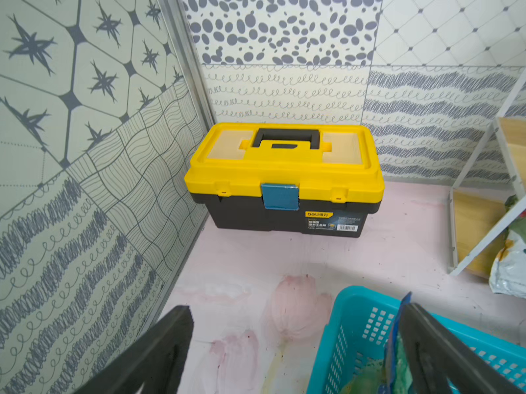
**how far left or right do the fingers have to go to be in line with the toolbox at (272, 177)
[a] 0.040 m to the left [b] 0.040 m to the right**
a

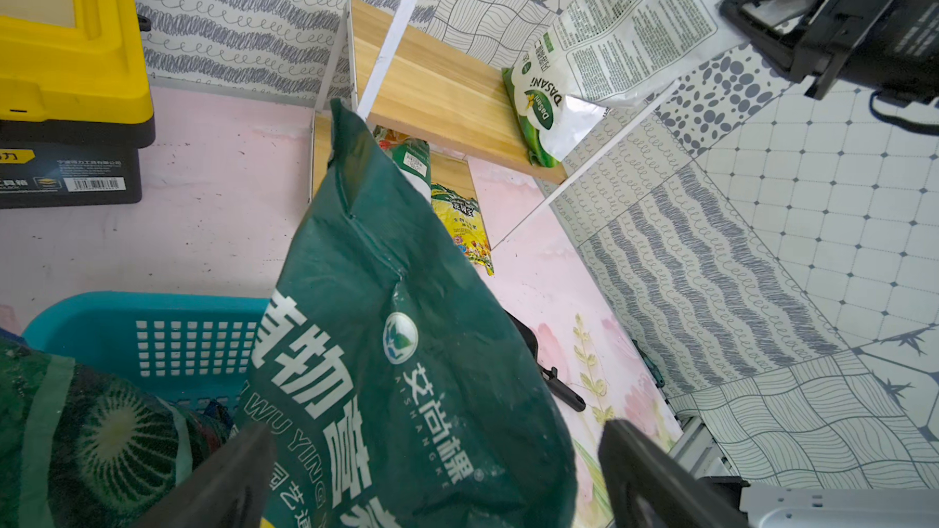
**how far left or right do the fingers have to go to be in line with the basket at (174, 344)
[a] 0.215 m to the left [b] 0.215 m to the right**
a

